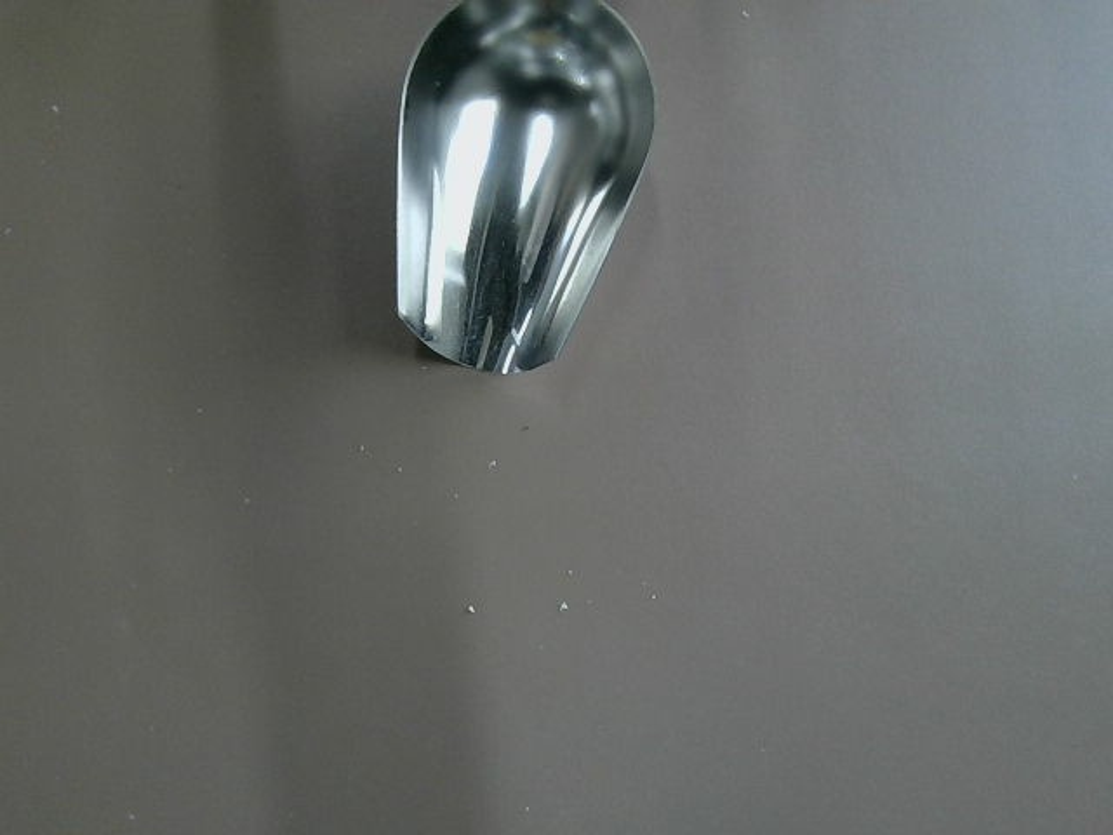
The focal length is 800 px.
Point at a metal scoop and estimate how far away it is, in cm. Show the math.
Pixel: (519, 192)
Opposite edges: (398, 183), (636, 189)
Span in the image = √((636 - 398)² + (189 - 183)²) = 238 px
Physical span ≈ 9.2 cm
Depth = focal length · physical span / span in the image = 800 · 9.2 / 238 = 30.9 cm
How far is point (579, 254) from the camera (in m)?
0.32
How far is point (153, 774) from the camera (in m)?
0.34
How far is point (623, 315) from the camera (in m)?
0.34
